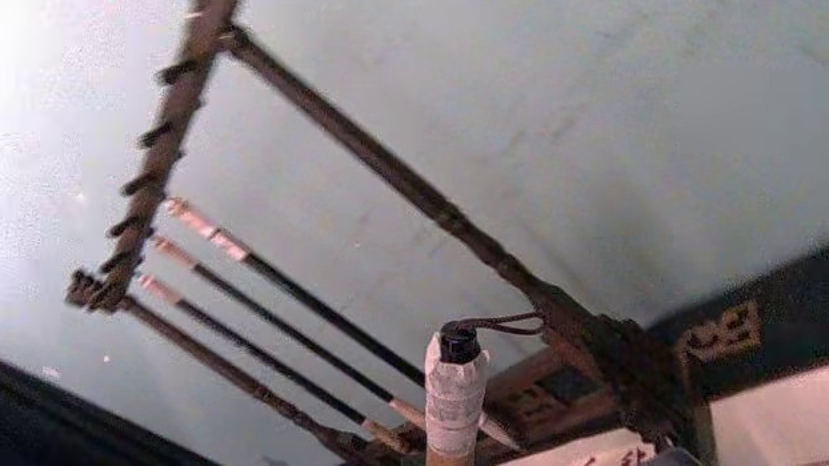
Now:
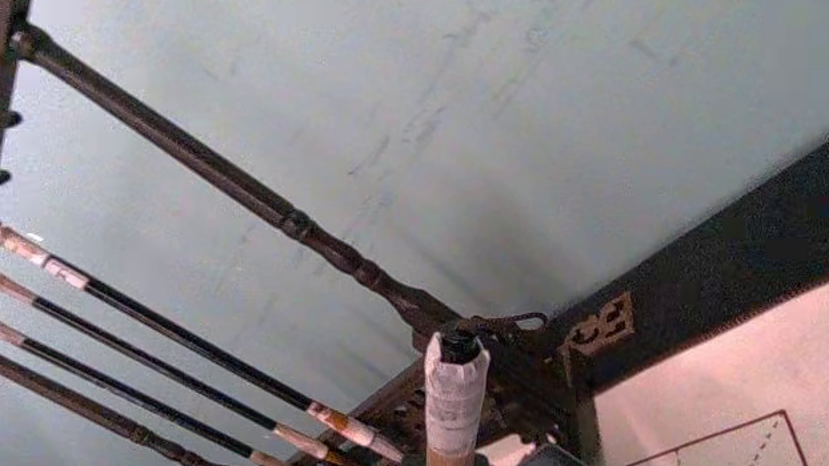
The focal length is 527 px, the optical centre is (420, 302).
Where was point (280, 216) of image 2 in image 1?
[437, 209]
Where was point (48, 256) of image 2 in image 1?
[217, 228]
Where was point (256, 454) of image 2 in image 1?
[368, 422]
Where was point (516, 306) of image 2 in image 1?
[628, 304]
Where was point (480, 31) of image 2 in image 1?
[637, 31]
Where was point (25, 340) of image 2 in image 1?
[180, 300]
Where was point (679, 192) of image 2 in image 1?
[825, 203]
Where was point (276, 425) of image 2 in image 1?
[393, 398]
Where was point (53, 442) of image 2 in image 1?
[162, 387]
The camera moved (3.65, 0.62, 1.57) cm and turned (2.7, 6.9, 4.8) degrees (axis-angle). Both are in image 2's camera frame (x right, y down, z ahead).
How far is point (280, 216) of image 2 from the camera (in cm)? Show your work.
Same point in image 1: (437, 209)
Lens distortion: small
Without the rotation = (437, 209) rotated by (-2.7, -6.9, -4.8) degrees = (367, 236)
Parallax in x = 367 - 280 = 87 px
Pixels from centre = 367 - 420 = -53 px
Depth = (focal length * move right - pixels from centre * move ahead) / parallax = (527 * 3.65 - (-53) * 1.57) / 87 = (1923.55 - (-83.21)) / 87 = 2006.76 / 87 = 23.1 cm
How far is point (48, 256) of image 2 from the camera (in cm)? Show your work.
Same point in image 1: (217, 228)
Lens distortion: small
Without the rotation = (217, 228) rotated by (-2.7, -6.9, -4.8) degrees = (137, 271)
Parallax in x = 137 - 48 = 89 px
Pixels from centre = 137 - 420 = -283 px
Depth = (focal length * move right - pixels from centre * move ahead) / parallax = (527 * 3.65 - (-283) * 1.57) / 89 = (1923.55 - (-444.31)) / 89 = 2367.86 / 89 = 26.6 cm
